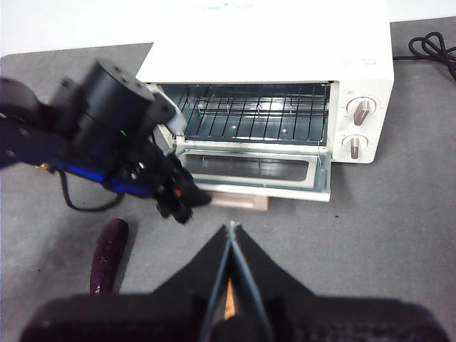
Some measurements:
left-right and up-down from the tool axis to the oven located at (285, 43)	76 millimeters right, then 75 millimeters up
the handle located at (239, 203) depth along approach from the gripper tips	357 millimeters
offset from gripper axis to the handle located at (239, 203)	10 millimeters right, then 170 millimeters down
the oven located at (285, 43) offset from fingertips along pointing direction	389 millimeters
